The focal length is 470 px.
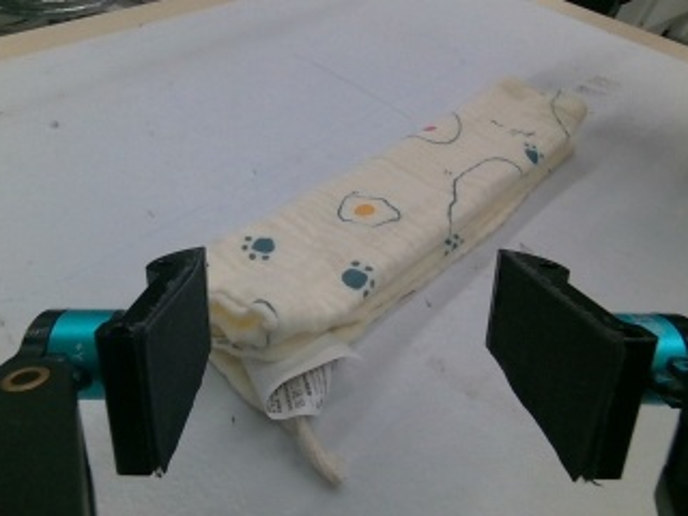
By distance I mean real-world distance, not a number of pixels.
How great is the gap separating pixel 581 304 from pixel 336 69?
33.0cm

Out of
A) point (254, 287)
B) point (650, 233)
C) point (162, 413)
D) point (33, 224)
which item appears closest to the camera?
point (162, 413)

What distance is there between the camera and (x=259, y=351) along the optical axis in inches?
6.38

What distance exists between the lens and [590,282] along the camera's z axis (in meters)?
0.255

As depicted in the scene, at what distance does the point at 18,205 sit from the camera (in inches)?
8.77

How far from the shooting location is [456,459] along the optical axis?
17.9 centimetres

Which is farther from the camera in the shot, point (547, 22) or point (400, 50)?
point (547, 22)

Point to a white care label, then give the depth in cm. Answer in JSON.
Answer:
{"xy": [302, 390], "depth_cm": 16.9}

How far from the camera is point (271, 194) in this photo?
0.851 ft

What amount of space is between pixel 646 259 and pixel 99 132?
32.7cm

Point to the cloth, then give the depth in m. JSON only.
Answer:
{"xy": [355, 263], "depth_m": 0.194}

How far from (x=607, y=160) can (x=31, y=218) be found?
1.192ft

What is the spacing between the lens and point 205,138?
0.932 ft

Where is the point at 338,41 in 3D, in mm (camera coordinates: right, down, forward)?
(-6, -187, 403)

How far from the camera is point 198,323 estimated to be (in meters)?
0.097

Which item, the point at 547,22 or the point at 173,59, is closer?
the point at 173,59

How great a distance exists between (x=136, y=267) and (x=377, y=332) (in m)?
0.115

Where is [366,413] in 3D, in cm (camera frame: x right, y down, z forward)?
(0.8, 6.1, 18.4)

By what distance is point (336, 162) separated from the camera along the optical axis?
289 millimetres
